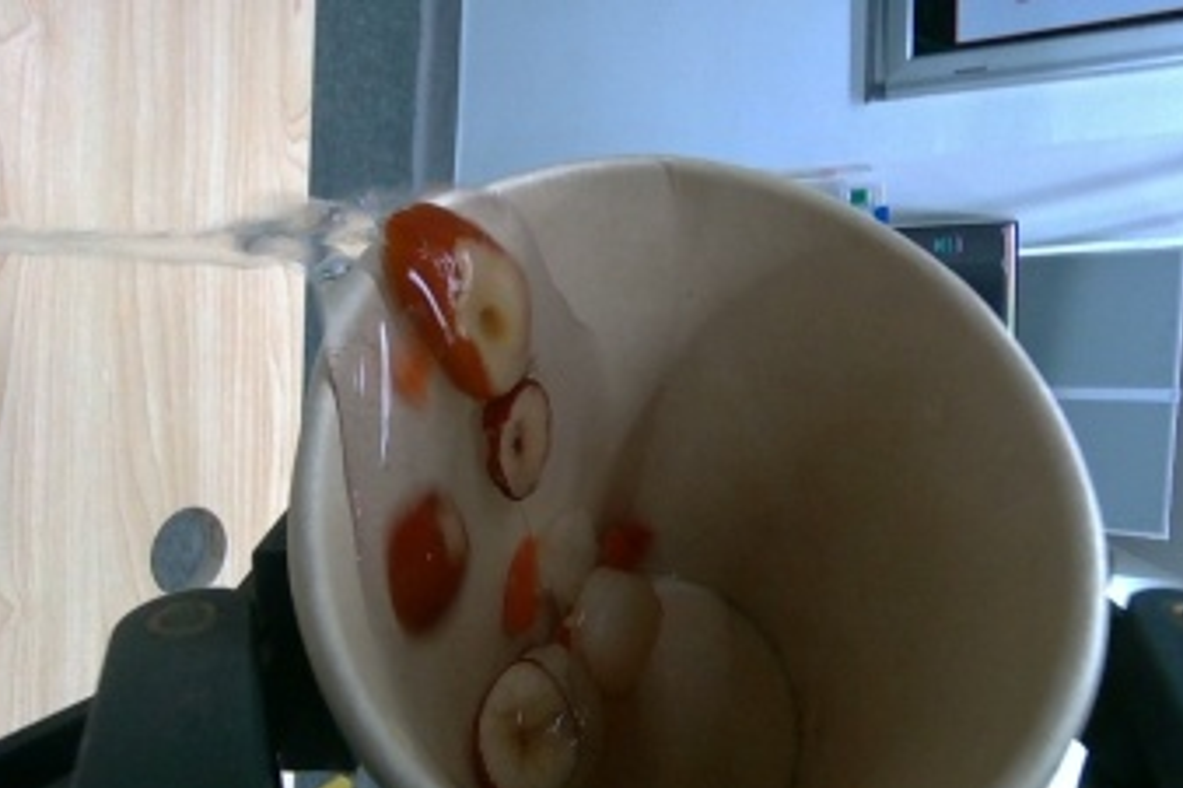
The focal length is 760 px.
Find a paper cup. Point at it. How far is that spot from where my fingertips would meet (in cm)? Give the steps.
Where the fingertips would meet: at (638, 478), depth ≈ 11.2 cm
Paper cup: at (698, 509), depth ≈ 14.9 cm
Ahead = object depth - fingertip depth = 14.9 - 11.2 = 3.7 cm
Right of the fingertips ≈ 1.5 cm
Down from the fingertips ≈ 0.9 cm
Straight-line distance = √(ahead² + right² + down²) = √(3.7² + 1.5² + 0.9²) = 4.1 cm
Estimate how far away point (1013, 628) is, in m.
0.077
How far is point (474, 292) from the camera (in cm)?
9.0
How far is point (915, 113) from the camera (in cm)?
132.5
